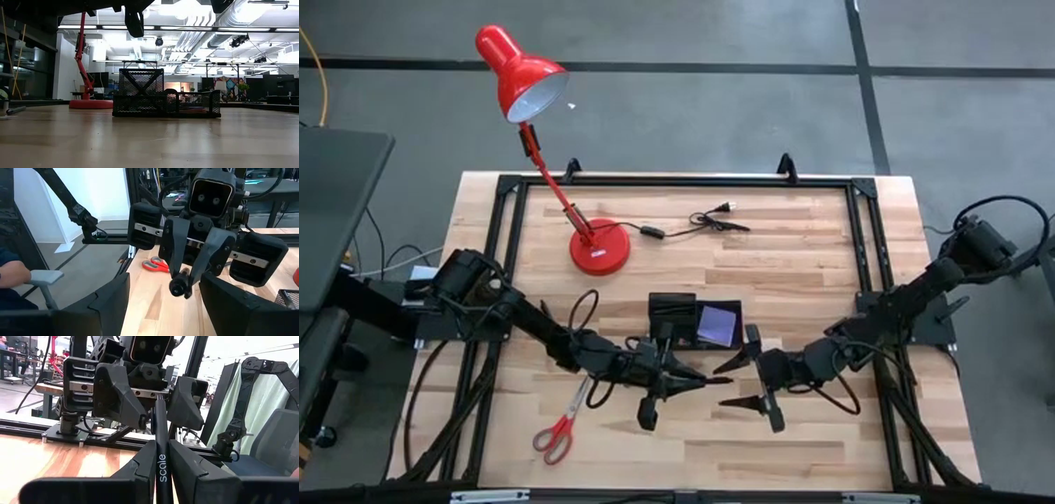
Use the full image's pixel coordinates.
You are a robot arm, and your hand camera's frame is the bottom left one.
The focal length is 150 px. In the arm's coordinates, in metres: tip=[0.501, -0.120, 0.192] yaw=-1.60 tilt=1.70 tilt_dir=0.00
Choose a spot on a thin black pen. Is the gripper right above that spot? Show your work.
Thin black pen: pixel (161, 462)
Going straight down, the gripper lands at: (164, 447)
Error right in the picture ≈ -0.002 m
Error up in the picture ≈ -0.019 m
Picture right, in the arm's axes = (cos(yaw), sin(yaw)) = (cos(-1.60), sin(-1.60)) = (-0.029, -1.000)
Picture up, in the arm's axes = (-sin(yaw), cos(yaw)) = (1.000, -0.029)
Move = error right * picture right + error up * picture up = -0.002 * (-0.029, -1.000) + (-0.019) * (1.000, -0.029) = (-0.019, 0.003) m
Target = tip + move = (0.501, -0.120) + (-0.019, 0.003) = (0.482, -0.117) m
Length of the move = sqrt((-0.019)^2 + 0.003^2) = 0.019 m
Lined up (within 0.02 m)? 0.019 < 0.02, so yes
